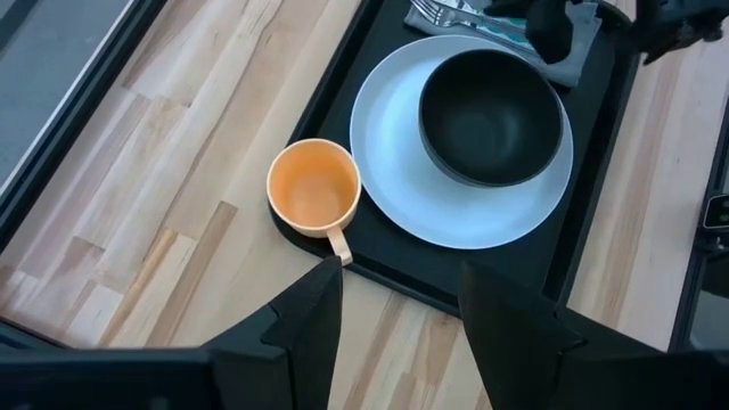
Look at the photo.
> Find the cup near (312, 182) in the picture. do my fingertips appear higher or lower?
lower
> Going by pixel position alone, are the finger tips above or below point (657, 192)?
below
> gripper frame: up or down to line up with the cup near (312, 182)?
down
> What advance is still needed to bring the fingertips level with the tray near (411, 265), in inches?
10.8 in
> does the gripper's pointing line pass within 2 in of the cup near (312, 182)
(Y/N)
N
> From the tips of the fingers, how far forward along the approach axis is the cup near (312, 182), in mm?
294 mm
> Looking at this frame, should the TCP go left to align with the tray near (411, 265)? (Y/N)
N
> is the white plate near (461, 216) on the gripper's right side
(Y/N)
Y
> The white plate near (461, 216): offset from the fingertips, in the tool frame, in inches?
right by 3.9 in, then down by 4.0 in, then forward by 12.1 in
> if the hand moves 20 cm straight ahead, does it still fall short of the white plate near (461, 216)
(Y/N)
Y
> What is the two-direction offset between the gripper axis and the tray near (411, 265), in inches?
right by 1.5 in, then down by 5.9 in
